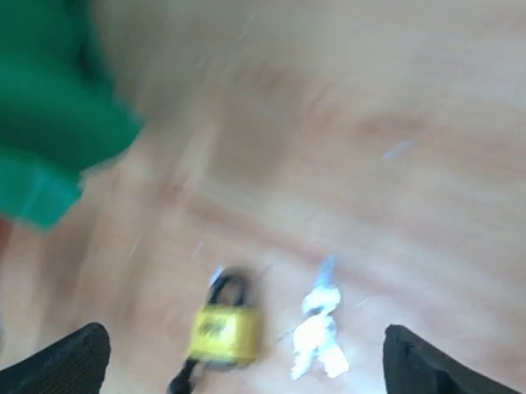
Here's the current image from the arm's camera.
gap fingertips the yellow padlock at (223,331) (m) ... 0.23
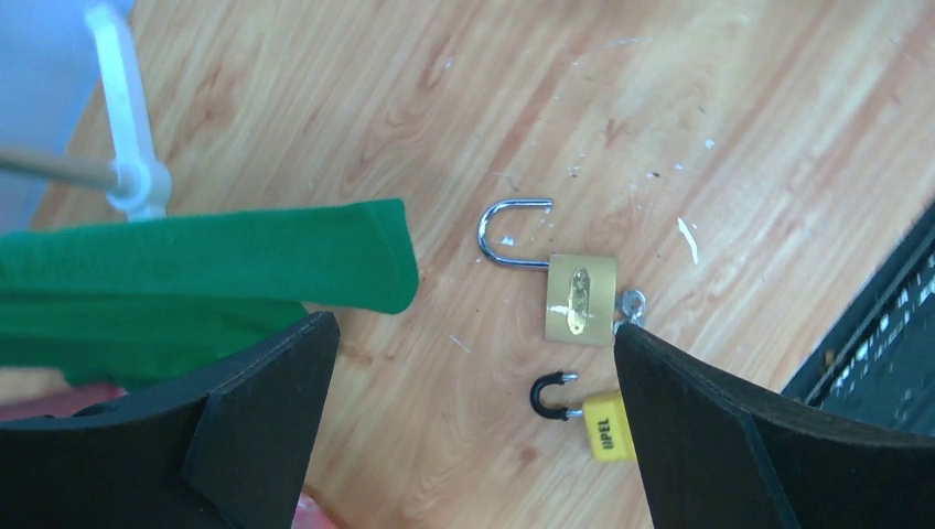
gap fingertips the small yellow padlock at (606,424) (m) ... 0.23
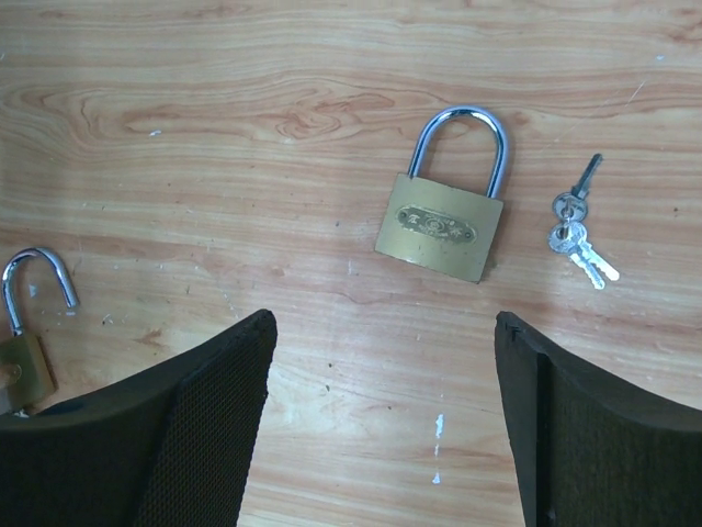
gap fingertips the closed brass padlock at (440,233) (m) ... 0.13
